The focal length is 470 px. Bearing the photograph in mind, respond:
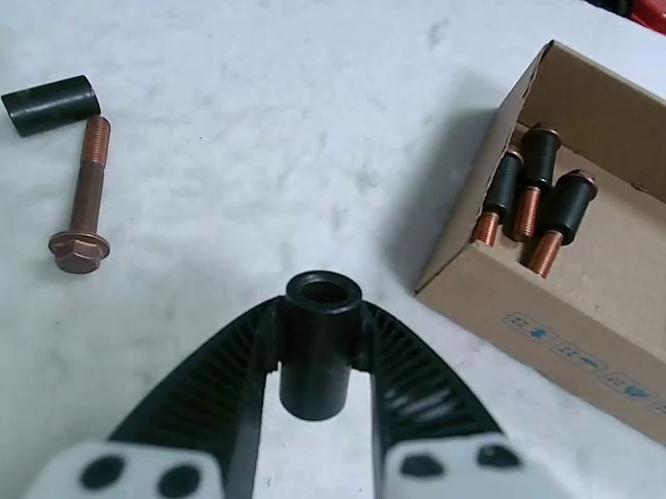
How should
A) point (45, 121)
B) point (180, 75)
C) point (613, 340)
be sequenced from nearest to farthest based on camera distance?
1. point (613, 340)
2. point (45, 121)
3. point (180, 75)

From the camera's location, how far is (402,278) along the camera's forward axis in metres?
0.220

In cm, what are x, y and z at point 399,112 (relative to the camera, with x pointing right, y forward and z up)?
(4.1, 27.2, 7.5)

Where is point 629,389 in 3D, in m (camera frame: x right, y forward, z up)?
(0.112, 0.176, -0.055)

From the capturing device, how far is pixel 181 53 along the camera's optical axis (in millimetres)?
264

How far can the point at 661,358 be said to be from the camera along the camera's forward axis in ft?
0.519

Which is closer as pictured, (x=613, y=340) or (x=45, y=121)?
(x=613, y=340)

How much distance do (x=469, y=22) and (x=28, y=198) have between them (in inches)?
11.49

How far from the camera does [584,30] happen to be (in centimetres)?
35.5

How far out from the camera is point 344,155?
249mm

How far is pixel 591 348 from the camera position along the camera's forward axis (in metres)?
0.171

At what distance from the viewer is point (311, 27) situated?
291 mm

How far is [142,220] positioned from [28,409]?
8.5 centimetres

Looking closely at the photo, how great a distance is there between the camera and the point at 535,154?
0.798 feet

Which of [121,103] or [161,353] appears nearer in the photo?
[161,353]

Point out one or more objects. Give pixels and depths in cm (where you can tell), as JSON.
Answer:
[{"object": "cardboard box", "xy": [584, 311]}, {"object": "loose sleeve", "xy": [50, 103], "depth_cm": 20.2}]

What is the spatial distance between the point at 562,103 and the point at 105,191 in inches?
9.12

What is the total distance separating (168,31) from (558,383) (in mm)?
269
